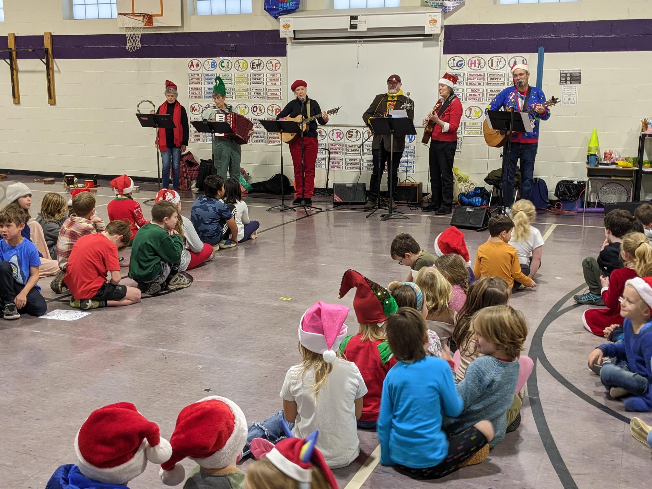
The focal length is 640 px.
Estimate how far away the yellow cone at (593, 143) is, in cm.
975.8
